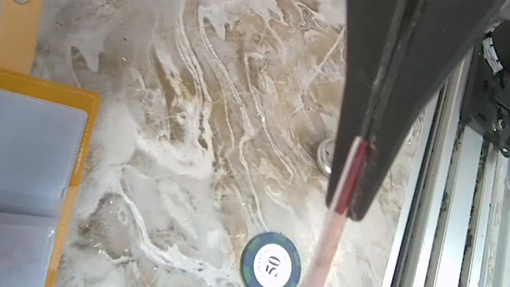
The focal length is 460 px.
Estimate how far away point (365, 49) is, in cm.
11.1
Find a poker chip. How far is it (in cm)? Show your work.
Pixel: (269, 262)
Endpoints: (243, 276), (299, 257)
Span in the image = sqrt((299 - 243)**2 + (276 - 257)**2) = 59 px
Physical span ~ 3.8 cm
Depth = focal length * physical span / span in the image = 460 * 3.8 / 59 = 29.6 cm
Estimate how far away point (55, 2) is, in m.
0.305
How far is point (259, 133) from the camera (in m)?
0.333
